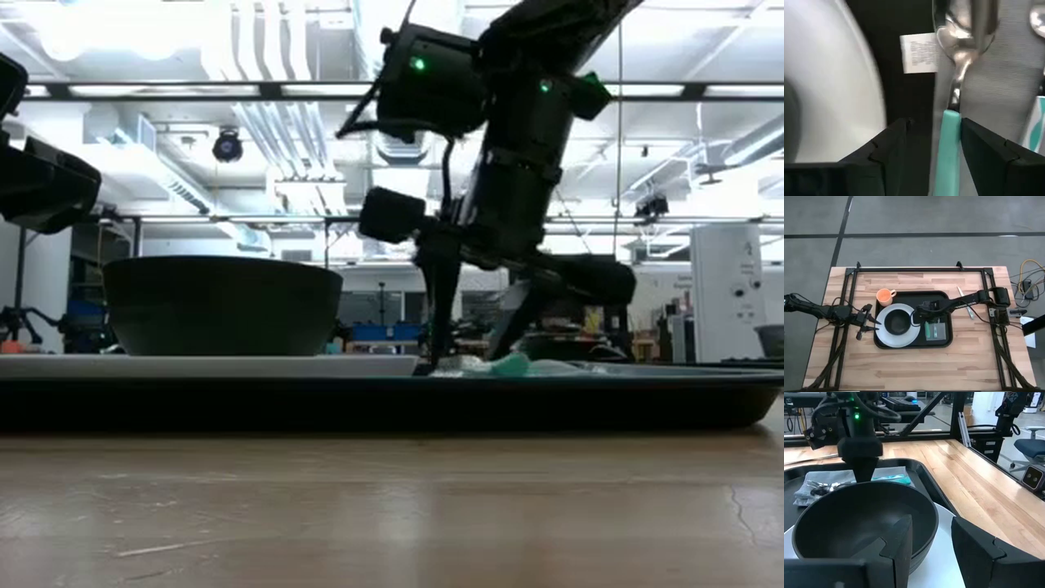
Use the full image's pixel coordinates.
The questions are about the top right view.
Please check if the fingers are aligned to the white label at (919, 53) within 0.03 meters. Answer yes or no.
no

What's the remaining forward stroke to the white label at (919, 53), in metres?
About 0.019 meters along the axis.

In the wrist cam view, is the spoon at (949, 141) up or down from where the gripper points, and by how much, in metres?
Should be 0.007 meters down.

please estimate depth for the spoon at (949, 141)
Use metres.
The depth is 0.107 meters.

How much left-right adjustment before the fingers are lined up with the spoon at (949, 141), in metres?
Should be 0.007 meters right.

